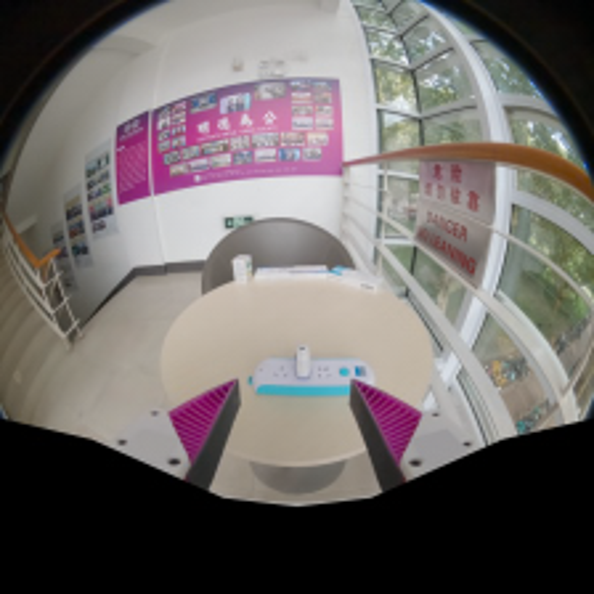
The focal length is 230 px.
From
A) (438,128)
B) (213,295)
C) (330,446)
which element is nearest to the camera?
(330,446)

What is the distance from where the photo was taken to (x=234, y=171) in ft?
7.02

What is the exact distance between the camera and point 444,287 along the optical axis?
203.7 centimetres

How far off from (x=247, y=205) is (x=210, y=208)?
43.9 centimetres

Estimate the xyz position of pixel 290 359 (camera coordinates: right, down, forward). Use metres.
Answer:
(-0.012, 0.105, 0.379)

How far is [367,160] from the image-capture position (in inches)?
48.85

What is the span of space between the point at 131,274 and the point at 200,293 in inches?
57.11

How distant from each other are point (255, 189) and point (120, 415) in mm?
2375

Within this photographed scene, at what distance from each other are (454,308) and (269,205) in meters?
2.19

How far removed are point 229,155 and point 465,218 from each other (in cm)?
234.4

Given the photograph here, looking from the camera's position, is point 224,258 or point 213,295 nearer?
point 213,295

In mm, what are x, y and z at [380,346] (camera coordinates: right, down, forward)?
(167, 100, 438)

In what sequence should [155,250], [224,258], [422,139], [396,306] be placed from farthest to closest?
[155,250] → [422,139] → [224,258] → [396,306]

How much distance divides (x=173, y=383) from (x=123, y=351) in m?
1.65

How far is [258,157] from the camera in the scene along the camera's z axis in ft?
6.79

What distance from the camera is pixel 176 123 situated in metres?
1.76

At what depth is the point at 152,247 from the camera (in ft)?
8.40

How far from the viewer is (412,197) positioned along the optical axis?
234.6 cm

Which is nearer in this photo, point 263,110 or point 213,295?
point 213,295

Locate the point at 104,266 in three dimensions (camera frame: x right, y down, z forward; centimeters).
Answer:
(-302.9, -46.6, 265.6)

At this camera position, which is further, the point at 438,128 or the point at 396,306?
the point at 438,128

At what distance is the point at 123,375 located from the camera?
123.7 cm

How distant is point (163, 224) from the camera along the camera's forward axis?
2428 mm
